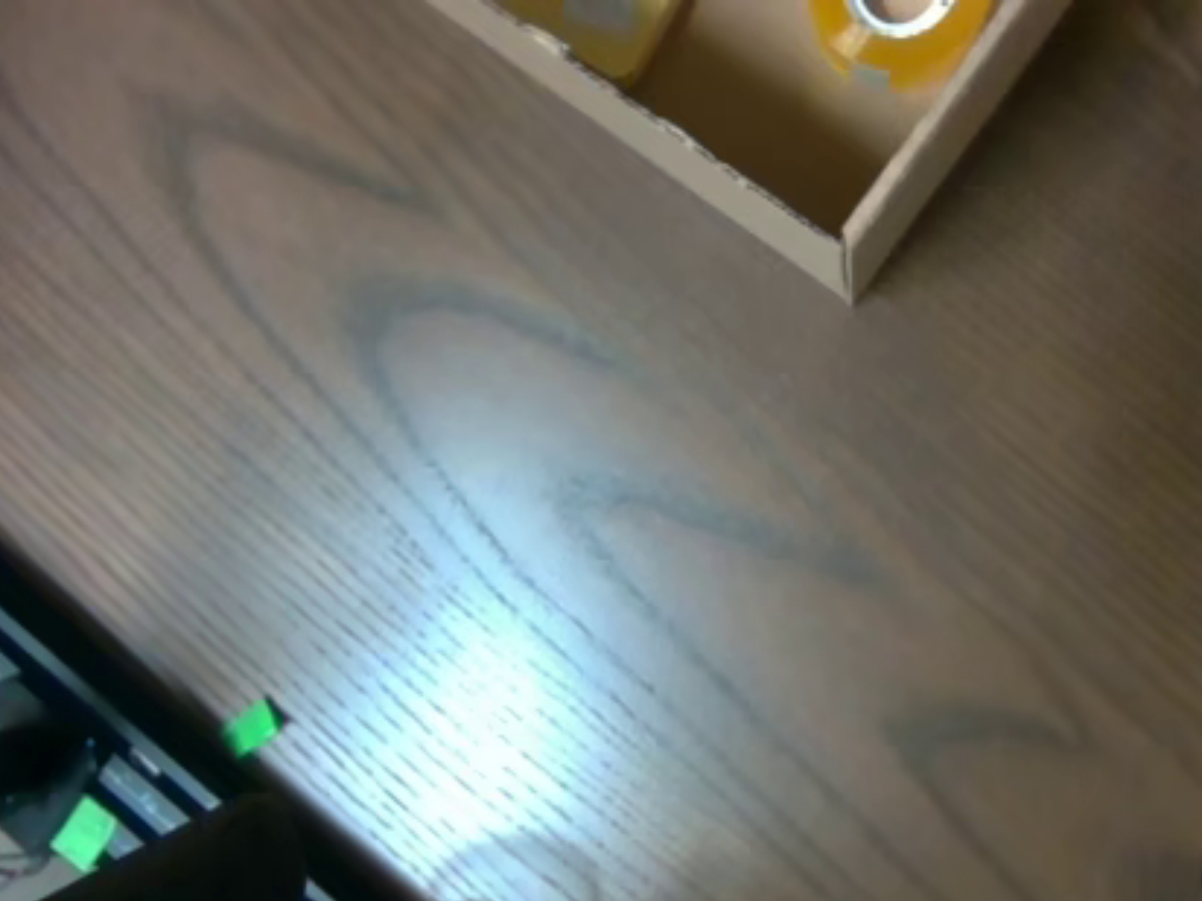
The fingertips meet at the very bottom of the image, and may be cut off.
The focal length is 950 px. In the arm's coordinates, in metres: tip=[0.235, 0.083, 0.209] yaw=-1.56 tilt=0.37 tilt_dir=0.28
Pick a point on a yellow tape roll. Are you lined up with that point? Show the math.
Yellow tape roll: at (908, 53)
Where the gripper would land: (812, 577)
Offset right in the picture ≈ 0.028 m
Offset up in the picture ≈ 0.159 m
Picture right, in the arm's axes = (cos(yaw), sin(yaw)) = (cos(-1.56), sin(-1.56)) = (0.011, -1.000)
Picture up, in the arm's axes = (-sin(yaw), cos(yaw)) = (1.000, 0.011)
Move = offset right × picture right + offset up × picture up = 0.028 × (0.011, -1.000) + 0.159 × (1.000, 0.011) = (0.159, -0.026) m
Target = tip + move = (0.235, 0.083) + (0.159, -0.026) = (0.394, 0.057) m
Distance to move = √(0.159² + (-0.026)²) = 0.161 m
Lined up (within 0.02 m)? 0.161 ≥ 0.02, so no
